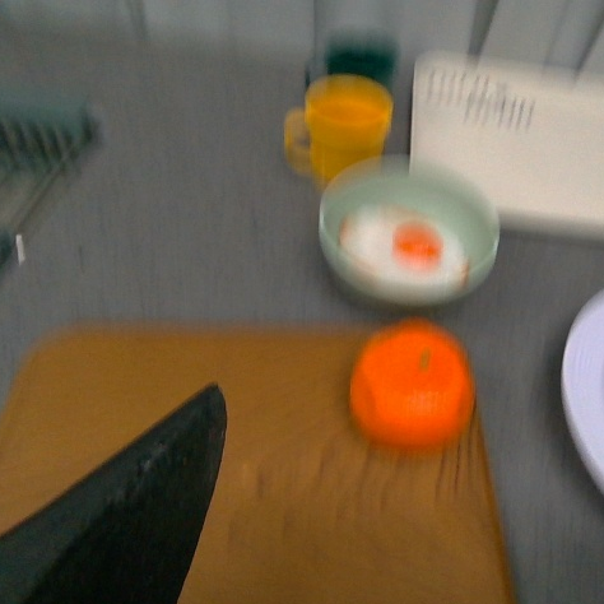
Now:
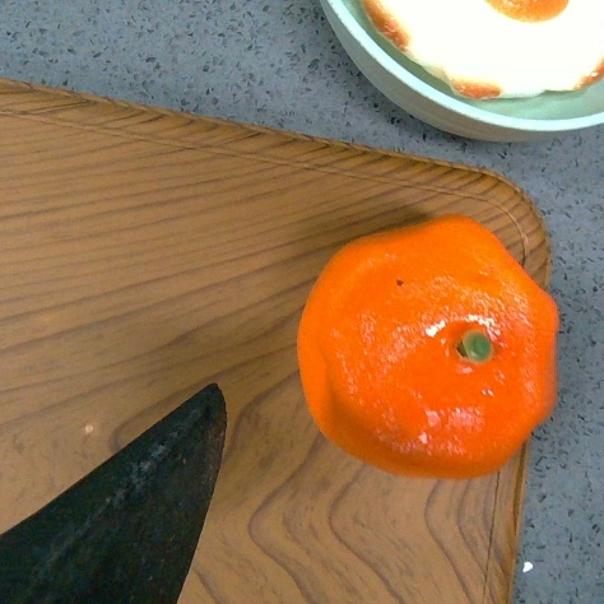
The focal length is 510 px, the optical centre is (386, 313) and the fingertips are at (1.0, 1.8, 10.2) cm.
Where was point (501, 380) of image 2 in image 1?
[440, 374]
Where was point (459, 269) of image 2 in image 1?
[412, 335]
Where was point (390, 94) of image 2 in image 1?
[369, 290]
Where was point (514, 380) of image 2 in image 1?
[446, 373]
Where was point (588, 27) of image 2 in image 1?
[456, 256]
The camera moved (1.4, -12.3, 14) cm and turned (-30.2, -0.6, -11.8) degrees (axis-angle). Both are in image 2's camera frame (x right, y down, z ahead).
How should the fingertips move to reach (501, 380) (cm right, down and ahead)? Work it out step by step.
Match in image 1: (440, 374)
Lens distortion: small
With the camera's turn undone = (440, 374) rotated by (30.2, 0.6, 11.8) degrees = (465, 106)
Parallax in y = 106 - 380 = -274 px
Pixels from centre = 106 - 313 = -207 px
Depth = (focal length · move down - pixels from centre · move ahead) / parallax = (510 · (-12.3) - (-207) · 14) / (-274) = (-6273 - (-2898)) / (-274) = -3375 / (-274) = 12.3 cm
Right of the camera = (x - centre x) · depth / focal length = (501 - 386) · 12.3 / 510 = 2.8 cm
Down from the camera = (y - centre y) · depth / focal length = (380 - 313) · 12.3 / 510 = 1.6 cm
From the fingertips = (right, down, depth) - fingertips = (2.8, 1.6, 12.3) - (1.0, 1.8, 10.2) = (1.8, -0.2, 2.1) cm
Would closing now pinch that exact spot? no
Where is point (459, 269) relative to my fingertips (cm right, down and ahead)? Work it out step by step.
Match in image 1: (412, 335)
Lens distortion: small
With the camera's turn undone = (412, 335) rotated by (30.2, 0.6, 11.8) degrees = (446, 54)
Parallax in y = 54 - 269 = -215 px
Pixels from centre = 54 - 313 = -259 px
Depth = (focal length · move down - pixels from centre · move ahead) / parallax = (510 · (-12.3) - (-259) · 14) / (-215) = (-6273 - (-3626)) / (-215) = -2647 / (-215) = 12.3 cm
Right of the camera = (x - centre x) · depth / focal length = (459 - 386) · 12.3 / 510 = 1.8 cm
Down from the camera = (y - centre y) · depth / focal length = (269 - 313) · 12.3 / 510 = -1.1 cm
From the fingertips = (right, down, depth) - fingertips = (1.8, -1.1, 12.3) - (1.0, 1.8, 10.2) = (0.8, -2.9, 2.1) cm
Would closing now pinch that exact spot? no
